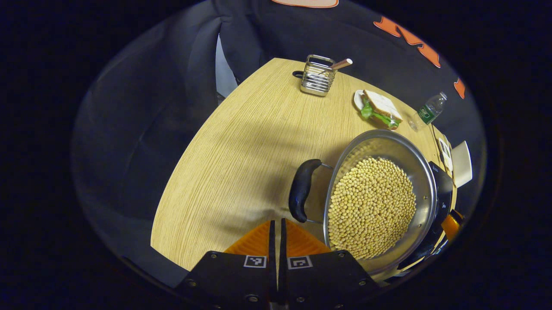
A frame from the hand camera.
Q1. How far back from the lens is the spot at pixel column 313, row 218?
A) 11.9 inches B) 2.5 inches C) 4.2 inches D) 7.1 inches
A1. D

Q2. How far away does the spot at pixel column 356, row 83 sit from the point where this was shot?
A) 6.7 inches B) 3.1 inches C) 1.4 inches D) 14.6 inches
A2. D

Q3. How do the spot at pixel column 259, row 217 and the spot at pixel column 264, row 246 compare, which is closer to the camera?
A) the spot at pixel column 259, row 217 B) the spot at pixel column 264, row 246
A3. B

Q4. Tell me how far it is between the spot at pixel column 313, row 218 and the spot at pixel column 182, row 208.
A) 8.1 inches B) 17.0 inches
A4. A

Q5. how far away is the spot at pixel column 337, row 218 from the spot at pixel column 259, row 217
A) 4.4 inches B) 1.4 inches C) 0.7 inches D) 2.5 inches
A5. A

Q6. How far is the spot at pixel column 182, row 208 from me, looking through this camera?
A) 6.6 inches B) 13.0 inches
A6. A

